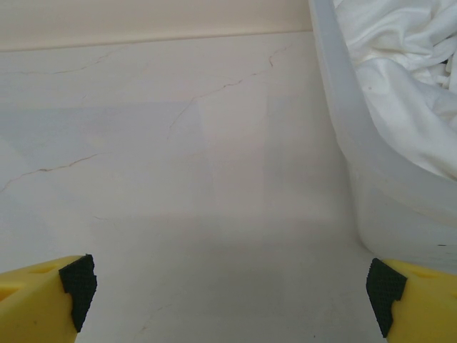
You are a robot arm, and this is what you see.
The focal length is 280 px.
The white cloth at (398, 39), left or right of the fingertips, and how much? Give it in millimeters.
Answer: 113 millimeters right
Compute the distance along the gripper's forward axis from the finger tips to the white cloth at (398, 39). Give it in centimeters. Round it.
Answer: 14 centimeters
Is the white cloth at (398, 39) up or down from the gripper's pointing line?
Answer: up
